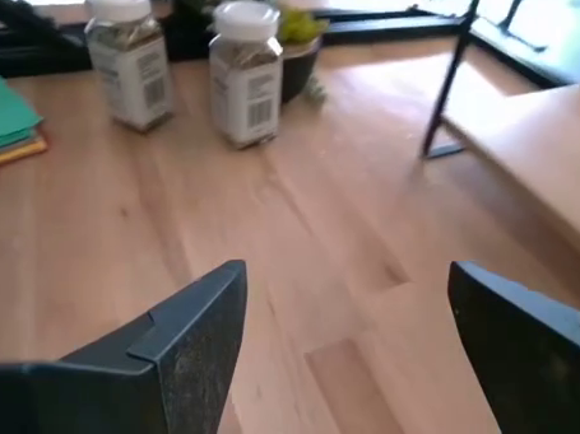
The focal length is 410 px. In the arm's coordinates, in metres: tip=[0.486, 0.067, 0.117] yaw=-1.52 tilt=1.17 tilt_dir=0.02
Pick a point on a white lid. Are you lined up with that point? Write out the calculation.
White lid: pixel (245, 18)
Where the gripper would land if lowered vertically: below the picture
Error right in the picture ≈ -0.055 m
Error up in the picture ≈ 0.228 m
Picture right, in the arm's axes = (cos(yaw), sin(yaw)) = (cos(-1.52), sin(-1.52)) = (0.051, -0.999)
Picture up, in the arm's axes = (-sin(yaw), cos(yaw)) = (0.999, 0.051)
Move = error right · picture right + error up · picture up = -0.055 · (0.051, -0.999) + 0.228 · (0.999, 0.051) = (0.225, 0.067) m
Target = tip + move = (0.486, 0.067) + (0.225, 0.067) = (0.711, 0.134) m
Length of the move = √(0.225² + 0.067²) = 0.235 m
Lined up (within 0.02 m)? 0.235 ≥ 0.02, so no
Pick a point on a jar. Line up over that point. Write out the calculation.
Jar: pixel (245, 46)
Where the gripper would land if lowered vertically: below the picture
Error right in the picture ≈ -0.055 m
Error up in the picture ≈ 0.223 m
Picture right, in the arm's axes = (cos(yaw), sin(yaw)) = (cos(-1.52), sin(-1.52)) = (0.051, -0.999)
Picture up, in the arm's axes = (-sin(yaw), cos(yaw)) = (0.999, 0.051)
Move = error right · picture right + error up · picture up = -0.055 · (0.051, -0.999) + 0.223 · (0.999, 0.051) = (0.220, 0.066) m
Target = tip + move = (0.486, 0.067) + (0.220, 0.066) = (0.706, 0.133) m
Length of the move = √(0.220² + 0.066²) = 0.230 m
Lined up before the move (within 0.02 m)? 0.230 ≥ 0.02, so no
